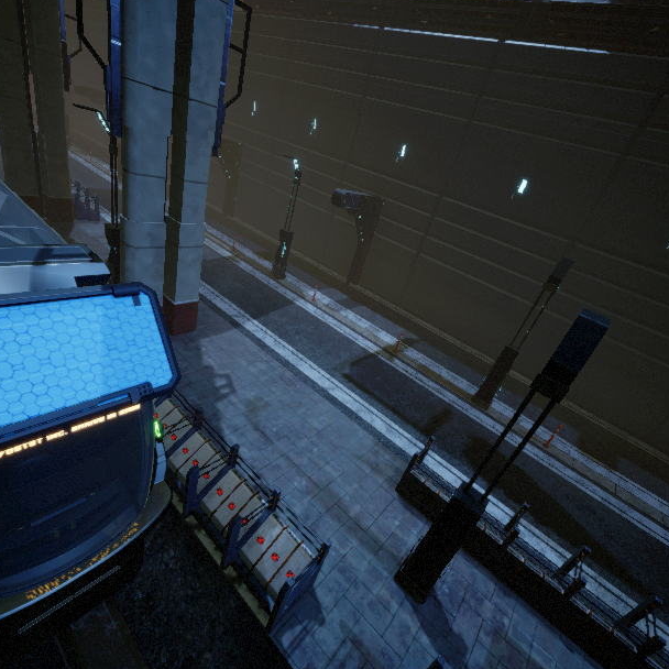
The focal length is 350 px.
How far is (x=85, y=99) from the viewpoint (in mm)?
37473

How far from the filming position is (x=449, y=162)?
16275 mm

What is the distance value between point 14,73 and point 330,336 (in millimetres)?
15219

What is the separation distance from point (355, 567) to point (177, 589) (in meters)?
3.17

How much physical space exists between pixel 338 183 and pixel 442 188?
20.4 ft

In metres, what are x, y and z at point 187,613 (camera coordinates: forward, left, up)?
(5.92, 2.46, -4.68)

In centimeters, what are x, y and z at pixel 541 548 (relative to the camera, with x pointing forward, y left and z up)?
(809, -483, -497)

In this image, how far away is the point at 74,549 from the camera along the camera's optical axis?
418cm

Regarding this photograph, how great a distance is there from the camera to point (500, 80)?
14.2 meters

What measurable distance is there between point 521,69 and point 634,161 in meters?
5.59

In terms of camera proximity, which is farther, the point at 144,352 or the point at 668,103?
the point at 668,103

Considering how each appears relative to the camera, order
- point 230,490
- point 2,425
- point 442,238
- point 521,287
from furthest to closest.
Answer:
point 442,238 → point 521,287 → point 230,490 → point 2,425

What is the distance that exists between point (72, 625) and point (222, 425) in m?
4.22

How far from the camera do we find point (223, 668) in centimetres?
544

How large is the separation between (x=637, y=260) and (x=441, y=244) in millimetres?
7502

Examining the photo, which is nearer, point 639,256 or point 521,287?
point 639,256

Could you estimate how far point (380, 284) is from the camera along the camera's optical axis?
19969 millimetres

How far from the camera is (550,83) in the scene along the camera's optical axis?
13238 mm

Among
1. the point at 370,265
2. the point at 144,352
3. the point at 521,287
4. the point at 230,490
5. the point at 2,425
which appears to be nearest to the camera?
the point at 2,425

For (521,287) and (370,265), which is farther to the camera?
(370,265)

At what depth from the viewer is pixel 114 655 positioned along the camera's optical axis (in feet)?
16.4

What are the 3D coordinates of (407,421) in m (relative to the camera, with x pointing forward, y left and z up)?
(10.81, -2.26, -2.69)

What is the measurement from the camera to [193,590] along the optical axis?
6.07 m
